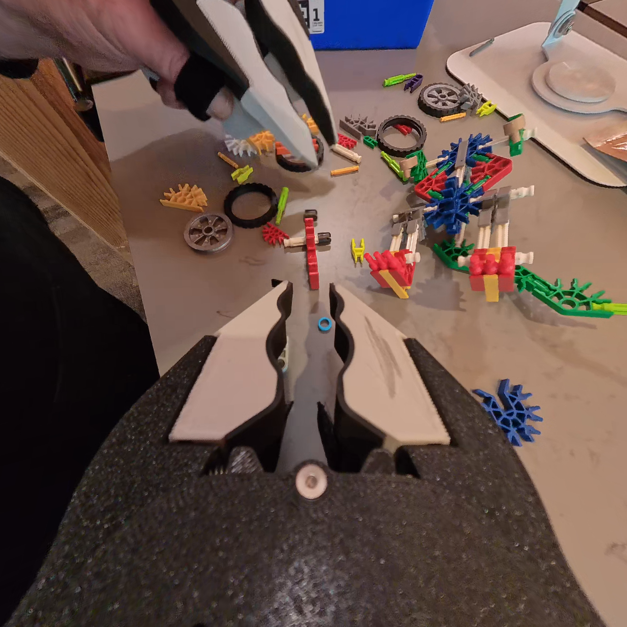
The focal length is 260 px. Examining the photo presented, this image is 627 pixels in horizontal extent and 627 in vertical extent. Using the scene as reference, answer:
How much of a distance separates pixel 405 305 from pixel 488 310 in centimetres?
5.8

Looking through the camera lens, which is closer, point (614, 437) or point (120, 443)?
point (120, 443)

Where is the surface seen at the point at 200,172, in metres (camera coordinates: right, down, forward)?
(-0.104, -0.129, 0.242)

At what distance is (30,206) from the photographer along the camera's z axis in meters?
0.196

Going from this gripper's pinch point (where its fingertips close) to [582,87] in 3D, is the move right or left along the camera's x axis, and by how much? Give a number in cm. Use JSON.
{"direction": "right", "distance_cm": 26.1}

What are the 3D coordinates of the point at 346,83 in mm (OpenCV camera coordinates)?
(36, -251, 287)

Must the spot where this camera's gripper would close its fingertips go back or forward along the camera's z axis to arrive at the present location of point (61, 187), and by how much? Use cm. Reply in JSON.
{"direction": "forward", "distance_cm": 48.6}

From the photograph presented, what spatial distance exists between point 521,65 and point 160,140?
38.9cm

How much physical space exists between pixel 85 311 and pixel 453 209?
0.847 ft

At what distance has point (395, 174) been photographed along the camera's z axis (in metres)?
0.236

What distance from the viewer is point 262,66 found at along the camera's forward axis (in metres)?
0.159

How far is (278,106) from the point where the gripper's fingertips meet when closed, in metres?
0.120

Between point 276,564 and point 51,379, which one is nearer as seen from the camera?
point 276,564

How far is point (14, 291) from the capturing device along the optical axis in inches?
5.57

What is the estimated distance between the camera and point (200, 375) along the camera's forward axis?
7.9cm

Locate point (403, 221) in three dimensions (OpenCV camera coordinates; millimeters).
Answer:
(66, -67, 193)

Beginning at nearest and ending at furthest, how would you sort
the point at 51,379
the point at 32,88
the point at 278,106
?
the point at 51,379
the point at 278,106
the point at 32,88

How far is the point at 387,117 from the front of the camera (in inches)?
10.43

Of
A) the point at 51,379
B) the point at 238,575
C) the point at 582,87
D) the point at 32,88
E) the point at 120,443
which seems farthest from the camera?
the point at 32,88

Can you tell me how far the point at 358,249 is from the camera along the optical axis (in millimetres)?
201

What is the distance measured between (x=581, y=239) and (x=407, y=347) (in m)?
0.221

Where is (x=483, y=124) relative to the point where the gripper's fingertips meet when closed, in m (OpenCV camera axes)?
(0.166, -0.169, 0.104)

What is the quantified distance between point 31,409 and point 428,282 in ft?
0.806

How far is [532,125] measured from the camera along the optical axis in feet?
0.818

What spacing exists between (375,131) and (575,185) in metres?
0.179

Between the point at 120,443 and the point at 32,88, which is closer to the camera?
the point at 120,443

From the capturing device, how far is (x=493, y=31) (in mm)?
316
